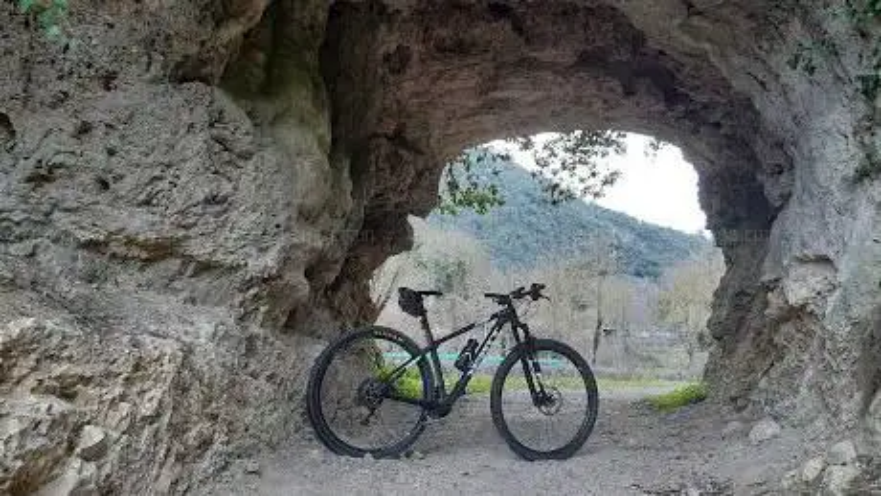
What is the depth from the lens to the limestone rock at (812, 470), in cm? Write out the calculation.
Opposite edges: (822, 456), (801, 480)
Real size parallel to the image plane ~ 16.0 cm
Size in pixels = sqrt((822 - 801)**2 + (480 - 456)**2) = 32 px
Focal length ~ 790 px
Distance from the camera = focal length * real size / size in pixels = 790 * 16.0 / 32 = 395.0 cm
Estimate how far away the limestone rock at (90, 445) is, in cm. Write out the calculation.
Opposite edges: (92, 425), (92, 461)
Real size parallel to the image plane ~ 15.1 cm
Size in pixels = 461 - 425 = 36 px
Distance from the camera = focal length * real size / size in pixels = 790 * 15.1 / 36 = 331.4 cm
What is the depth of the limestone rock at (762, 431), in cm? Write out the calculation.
Opposite edges: (748, 436), (780, 426)
Real size parallel to the image plane ~ 22.8 cm
Size in pixels = sqrt((780 - 748)**2 + (436 - 426)**2) = 34 px
Distance from the camera = focal length * real size / size in pixels = 790 * 22.8 / 34 = 529.8 cm
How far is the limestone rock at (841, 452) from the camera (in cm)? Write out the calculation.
Opposite edges: (826, 452), (856, 452)
Real size parallel to the image plane ~ 14.7 cm
Size in pixels = 856 - 826 = 30 px
Distance from the camera = focal length * real size / size in pixels = 790 * 14.7 / 30 = 387.1 cm
